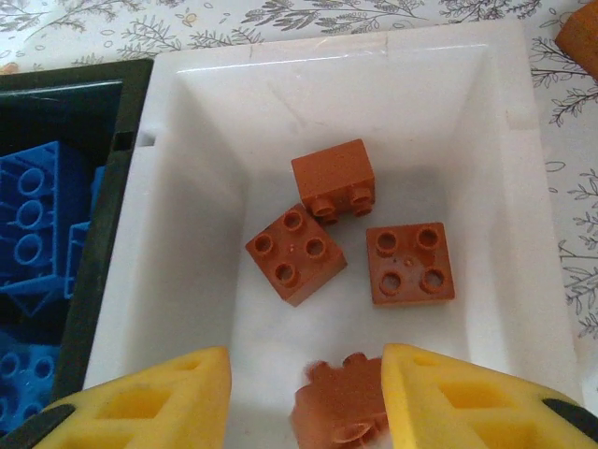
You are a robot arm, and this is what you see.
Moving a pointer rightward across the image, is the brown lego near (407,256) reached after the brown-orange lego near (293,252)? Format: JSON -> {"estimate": "yes"}
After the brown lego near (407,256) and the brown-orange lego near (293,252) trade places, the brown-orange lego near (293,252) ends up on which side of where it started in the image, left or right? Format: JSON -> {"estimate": "right"}
